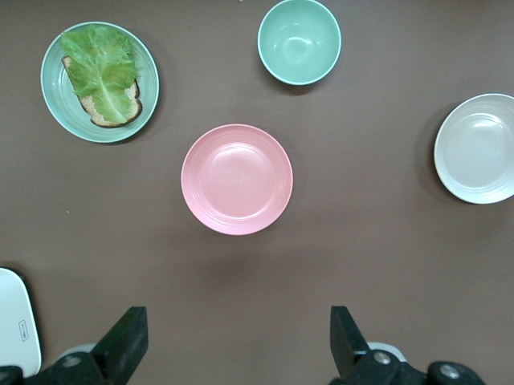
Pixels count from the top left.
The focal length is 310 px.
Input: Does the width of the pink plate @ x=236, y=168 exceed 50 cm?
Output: No.
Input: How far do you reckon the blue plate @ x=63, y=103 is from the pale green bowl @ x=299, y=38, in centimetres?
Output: 42.8 cm.
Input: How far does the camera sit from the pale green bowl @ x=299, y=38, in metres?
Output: 0.535 m.
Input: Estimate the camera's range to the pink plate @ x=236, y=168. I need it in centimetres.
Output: 57.2 cm.
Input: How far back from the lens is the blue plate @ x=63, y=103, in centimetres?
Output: 54.1 cm.
